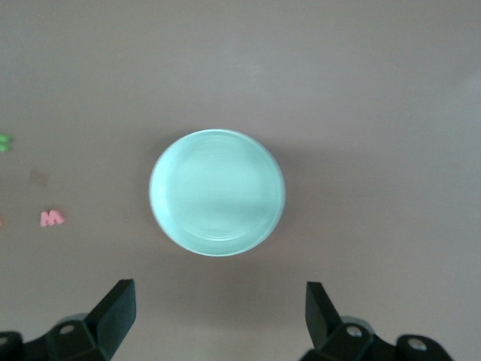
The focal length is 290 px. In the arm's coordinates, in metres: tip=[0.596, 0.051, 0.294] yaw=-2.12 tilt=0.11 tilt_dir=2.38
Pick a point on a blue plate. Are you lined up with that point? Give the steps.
Blue plate: pixel (218, 193)
Where the gripper would land: (237, 178)
Offset right in the image ≈ -0.030 m
Offset up in the image ≈ -0.023 m
Image right, in the arm's axes = (cos(yaw), sin(yaw)) = (cos(-2.12), sin(-2.12)) = (-0.522, -0.853)
Image up, in the arm's axes = (-sin(yaw), cos(yaw)) = (0.853, -0.522)
Move = offset right × image right + offset up × image up = -0.030 × (-0.522, -0.853) + (-0.023) × (0.853, -0.522) = (-0.004, 0.038) m
Target = tip + move = (0.596, 0.051) + (-0.004, 0.038) = (0.592, 0.089) m
Distance to move = √((-0.004)² + 0.038²) = 0.038 m
Lined up (within 0.02 m)? 0.038 ≥ 0.02, so no
